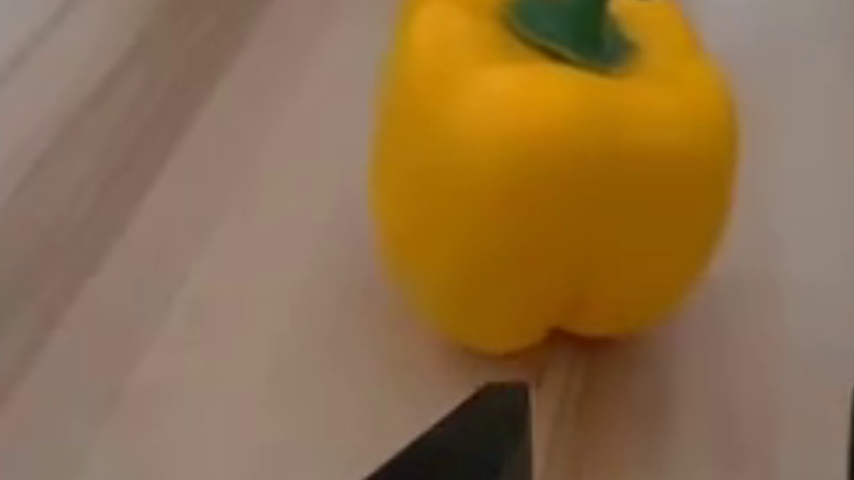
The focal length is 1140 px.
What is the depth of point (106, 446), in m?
0.22
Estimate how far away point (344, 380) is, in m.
0.24
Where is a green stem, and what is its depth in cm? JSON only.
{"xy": [558, 19], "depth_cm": 21.9}
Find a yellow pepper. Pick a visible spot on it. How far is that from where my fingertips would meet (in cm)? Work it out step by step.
Where the fingertips would meet: pixel (704, 444), depth ≈ 11.0 cm
Yellow pepper: pixel (558, 134), depth ≈ 20.3 cm
Ahead = object depth - fingertip depth = 20.3 - 11.0 = 9.3 cm
Right of the fingertips ≈ -1.7 cm
Down from the fingertips ≈ -3.9 cm
Straight-line distance = √(ahead² + right² + down²) = √(9.3² + (-1.7)² + (-3.9)²) = 10.2 cm
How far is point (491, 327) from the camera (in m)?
0.23
